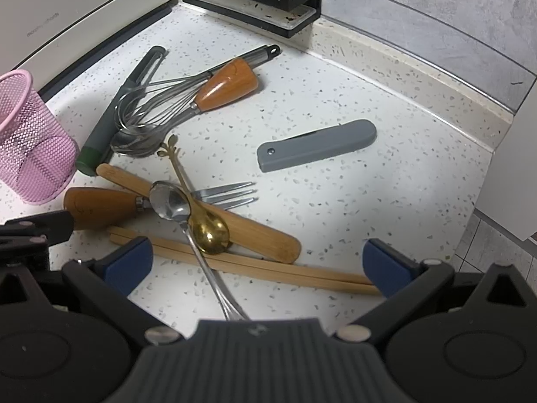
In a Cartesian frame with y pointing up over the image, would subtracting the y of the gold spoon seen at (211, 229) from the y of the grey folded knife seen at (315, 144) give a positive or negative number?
Positive.
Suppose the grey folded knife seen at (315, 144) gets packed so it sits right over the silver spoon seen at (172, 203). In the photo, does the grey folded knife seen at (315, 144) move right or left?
Left.
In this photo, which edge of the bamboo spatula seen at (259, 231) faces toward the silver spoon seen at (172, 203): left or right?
Left.
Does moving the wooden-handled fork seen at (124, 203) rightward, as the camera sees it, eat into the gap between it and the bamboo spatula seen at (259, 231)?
Yes.
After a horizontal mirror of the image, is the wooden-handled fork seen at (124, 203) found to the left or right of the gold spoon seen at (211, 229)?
Right.
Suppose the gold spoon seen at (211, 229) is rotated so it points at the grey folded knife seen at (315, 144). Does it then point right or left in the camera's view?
Right.
